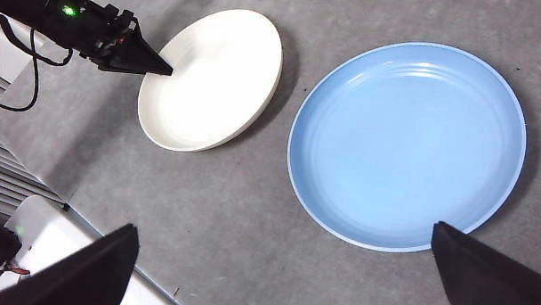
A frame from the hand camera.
Q: In comparison with the blue plate seen at [407, 140], is the white plate seen at [225, 58] positioned left or right in the photo?
A: Left.
Q: Vertically in the frame, which direction is the blue plate seen at [407, 140] from the white plate seen at [225, 58]: down or up?
A: Down.
